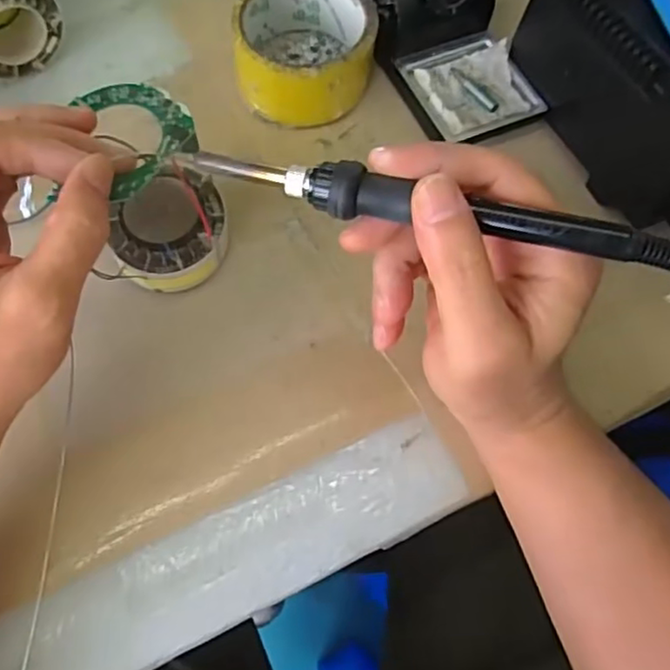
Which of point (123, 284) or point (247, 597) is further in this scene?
point (123, 284)

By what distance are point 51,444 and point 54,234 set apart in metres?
0.139

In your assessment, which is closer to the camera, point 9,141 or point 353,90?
point 9,141

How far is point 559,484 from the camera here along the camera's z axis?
0.285 m

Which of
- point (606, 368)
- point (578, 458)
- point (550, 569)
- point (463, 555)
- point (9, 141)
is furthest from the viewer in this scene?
point (463, 555)

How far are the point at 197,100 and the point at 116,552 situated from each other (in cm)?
27.7

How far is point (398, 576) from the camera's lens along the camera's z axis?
21.09 inches

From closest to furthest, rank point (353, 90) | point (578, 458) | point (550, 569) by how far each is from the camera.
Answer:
point (578, 458), point (550, 569), point (353, 90)

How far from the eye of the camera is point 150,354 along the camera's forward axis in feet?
1.112

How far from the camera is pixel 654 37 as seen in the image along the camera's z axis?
0.325 m

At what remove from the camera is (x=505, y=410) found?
26.9 cm

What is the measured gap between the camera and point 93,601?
0.978 ft

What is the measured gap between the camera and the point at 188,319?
348 millimetres

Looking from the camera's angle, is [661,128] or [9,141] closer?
[9,141]

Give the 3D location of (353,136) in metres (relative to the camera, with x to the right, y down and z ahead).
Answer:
(0.011, -0.126, 0.400)

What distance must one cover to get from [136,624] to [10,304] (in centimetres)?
16.9

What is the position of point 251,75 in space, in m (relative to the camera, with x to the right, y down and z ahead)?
(-0.051, -0.156, 0.372)

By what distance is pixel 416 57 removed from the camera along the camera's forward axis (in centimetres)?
40.2

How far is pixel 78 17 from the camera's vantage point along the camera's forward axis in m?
0.422

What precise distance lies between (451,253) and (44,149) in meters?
0.158

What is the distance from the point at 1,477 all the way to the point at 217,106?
0.842 ft

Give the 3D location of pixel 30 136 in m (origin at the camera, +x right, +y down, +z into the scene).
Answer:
(-0.116, -0.076, 0.230)
